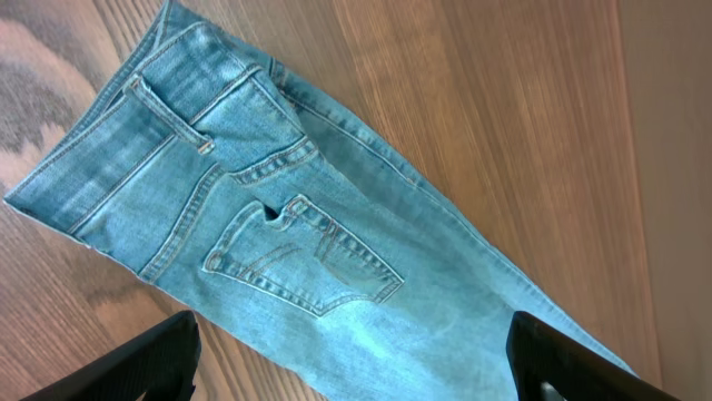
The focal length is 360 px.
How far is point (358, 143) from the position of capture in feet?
1.091

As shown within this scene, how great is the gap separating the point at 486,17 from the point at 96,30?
1.139 feet

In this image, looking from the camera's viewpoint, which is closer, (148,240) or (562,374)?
(562,374)

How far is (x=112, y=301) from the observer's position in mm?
270

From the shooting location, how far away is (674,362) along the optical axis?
1.993 feet

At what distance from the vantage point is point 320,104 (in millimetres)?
310

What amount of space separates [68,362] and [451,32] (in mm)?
431

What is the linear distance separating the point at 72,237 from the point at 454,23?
374mm

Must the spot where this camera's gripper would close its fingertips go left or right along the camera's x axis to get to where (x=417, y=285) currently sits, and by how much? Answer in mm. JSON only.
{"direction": "right", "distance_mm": 62}

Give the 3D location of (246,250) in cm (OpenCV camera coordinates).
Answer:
(-9.0, 4.0, 29.5)

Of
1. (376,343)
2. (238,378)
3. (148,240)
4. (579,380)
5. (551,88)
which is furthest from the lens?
(551,88)

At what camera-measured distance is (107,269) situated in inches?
10.45

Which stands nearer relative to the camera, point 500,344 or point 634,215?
point 500,344

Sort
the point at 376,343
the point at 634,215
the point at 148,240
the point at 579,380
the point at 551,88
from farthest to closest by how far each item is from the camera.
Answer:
the point at 634,215, the point at 551,88, the point at 376,343, the point at 148,240, the point at 579,380

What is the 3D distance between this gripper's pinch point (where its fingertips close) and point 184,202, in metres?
0.219

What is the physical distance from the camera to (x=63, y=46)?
0.779 ft

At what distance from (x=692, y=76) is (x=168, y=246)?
1.917 feet

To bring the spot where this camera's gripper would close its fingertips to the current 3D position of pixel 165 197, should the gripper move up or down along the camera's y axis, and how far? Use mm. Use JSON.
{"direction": "up", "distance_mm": 37}

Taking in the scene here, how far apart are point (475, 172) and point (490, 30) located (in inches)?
5.87

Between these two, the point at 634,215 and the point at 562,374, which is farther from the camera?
the point at 634,215

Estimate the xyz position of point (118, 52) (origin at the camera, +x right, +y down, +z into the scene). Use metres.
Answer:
(-0.167, -0.104, 0.250)

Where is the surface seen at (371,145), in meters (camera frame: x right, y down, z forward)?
(0.013, -0.052, 0.337)

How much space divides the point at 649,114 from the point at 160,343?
23.88 inches

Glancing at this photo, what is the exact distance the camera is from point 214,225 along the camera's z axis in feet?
0.925

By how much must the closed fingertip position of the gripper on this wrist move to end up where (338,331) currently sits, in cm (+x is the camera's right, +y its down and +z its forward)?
(-1.6, 8.9, 24.7)

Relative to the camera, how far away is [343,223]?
1.033ft

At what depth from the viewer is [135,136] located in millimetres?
247
